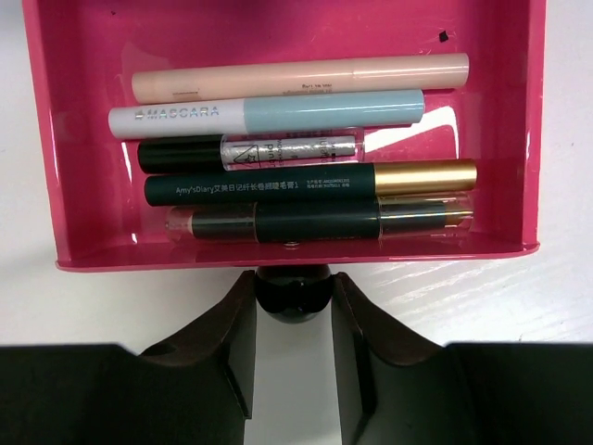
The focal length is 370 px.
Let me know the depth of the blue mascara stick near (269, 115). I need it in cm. 14.4 centimetres
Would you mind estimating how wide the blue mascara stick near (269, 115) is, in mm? 14 millimetres
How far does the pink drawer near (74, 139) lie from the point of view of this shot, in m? 0.141 metres
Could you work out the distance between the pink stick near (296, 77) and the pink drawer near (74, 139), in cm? 9.1 centimetres
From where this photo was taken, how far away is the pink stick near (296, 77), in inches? 5.8 inches
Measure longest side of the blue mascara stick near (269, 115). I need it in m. 0.128 metres
